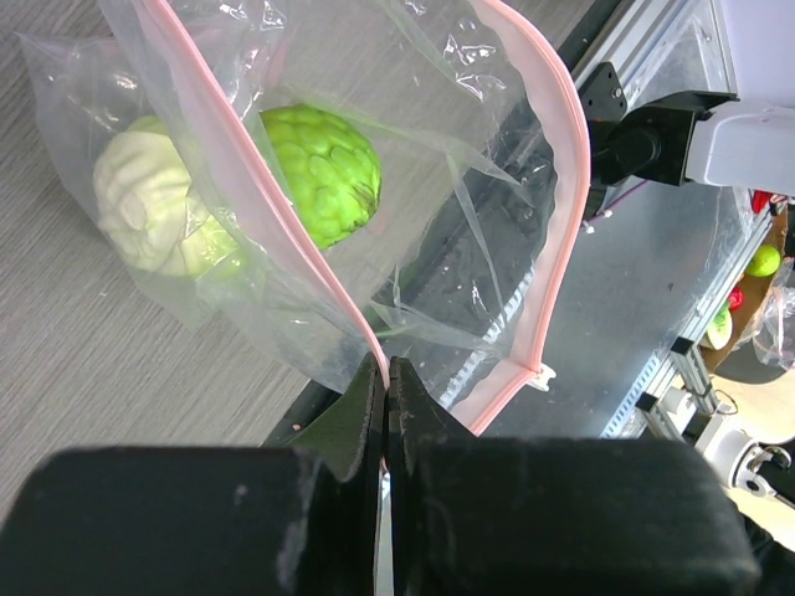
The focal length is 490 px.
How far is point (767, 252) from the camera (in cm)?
120.9
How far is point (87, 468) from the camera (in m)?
0.03
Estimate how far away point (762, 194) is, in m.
0.81
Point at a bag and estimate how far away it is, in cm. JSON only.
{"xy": [462, 102], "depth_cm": 42.8}
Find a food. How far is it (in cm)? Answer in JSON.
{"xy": [765, 261], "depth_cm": 120.9}
